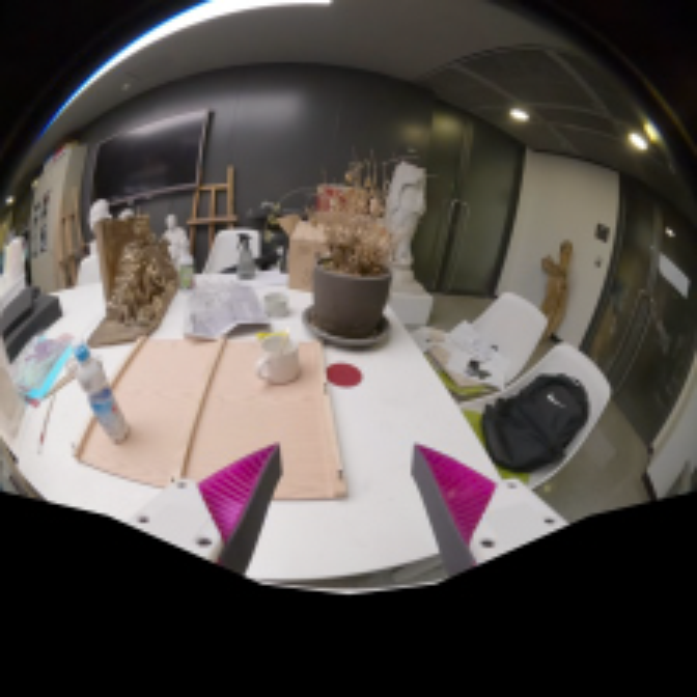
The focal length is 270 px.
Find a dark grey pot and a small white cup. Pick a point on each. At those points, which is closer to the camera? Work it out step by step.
Dark grey pot: pixel (346, 306), depth ≈ 70.9 cm
Small white cup: pixel (278, 365), depth ≈ 56.9 cm
Depths: 56.9 < 70.9
Closer to the camera: small white cup
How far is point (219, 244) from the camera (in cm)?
184.1
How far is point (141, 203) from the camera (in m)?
1.837
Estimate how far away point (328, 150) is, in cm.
211.9
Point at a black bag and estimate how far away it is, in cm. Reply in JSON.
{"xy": [527, 430], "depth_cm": 78.2}
